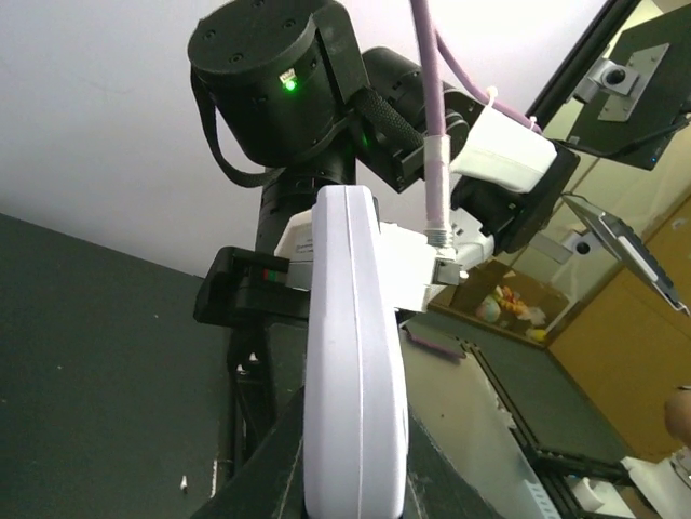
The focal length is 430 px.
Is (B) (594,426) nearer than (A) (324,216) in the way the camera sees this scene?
No

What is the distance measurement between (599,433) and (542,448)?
2.387m

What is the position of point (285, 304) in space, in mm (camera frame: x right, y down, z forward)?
(-26, 18, 179)

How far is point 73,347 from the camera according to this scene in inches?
17.74

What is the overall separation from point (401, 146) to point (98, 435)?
379 millimetres

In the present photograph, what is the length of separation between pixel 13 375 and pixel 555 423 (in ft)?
8.740

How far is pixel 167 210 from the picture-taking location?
2.196ft

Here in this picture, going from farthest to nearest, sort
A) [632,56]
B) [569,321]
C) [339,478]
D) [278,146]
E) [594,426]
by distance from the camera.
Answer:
[569,321] > [594,426] > [632,56] > [278,146] > [339,478]

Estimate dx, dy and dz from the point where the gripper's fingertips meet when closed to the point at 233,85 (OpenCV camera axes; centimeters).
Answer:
(-4.7, -10.6, 7.8)

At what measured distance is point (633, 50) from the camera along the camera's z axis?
68.8cm

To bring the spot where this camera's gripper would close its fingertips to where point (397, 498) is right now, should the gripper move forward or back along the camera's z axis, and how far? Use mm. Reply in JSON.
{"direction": "back", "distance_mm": 33}

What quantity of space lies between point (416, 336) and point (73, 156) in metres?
0.654

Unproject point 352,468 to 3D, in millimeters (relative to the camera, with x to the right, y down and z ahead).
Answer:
(1, 30, 61)

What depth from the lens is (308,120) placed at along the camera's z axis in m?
0.200

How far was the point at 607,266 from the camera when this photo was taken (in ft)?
10.231

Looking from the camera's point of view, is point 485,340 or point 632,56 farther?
point 485,340

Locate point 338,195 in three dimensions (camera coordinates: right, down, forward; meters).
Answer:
(-0.002, -0.015, 0.097)

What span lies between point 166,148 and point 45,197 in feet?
0.635

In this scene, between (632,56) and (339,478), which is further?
(632,56)

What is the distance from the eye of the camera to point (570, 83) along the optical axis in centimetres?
65.2

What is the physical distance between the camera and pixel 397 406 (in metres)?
0.066

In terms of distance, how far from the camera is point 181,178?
2.125ft

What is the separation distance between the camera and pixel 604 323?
9.989ft

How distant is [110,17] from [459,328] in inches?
106.18

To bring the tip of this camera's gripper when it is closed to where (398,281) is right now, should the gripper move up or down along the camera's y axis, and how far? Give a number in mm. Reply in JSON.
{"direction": "up", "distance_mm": 27}

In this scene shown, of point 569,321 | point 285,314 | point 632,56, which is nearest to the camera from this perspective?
point 285,314

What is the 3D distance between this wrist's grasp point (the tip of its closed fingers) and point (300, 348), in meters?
0.085
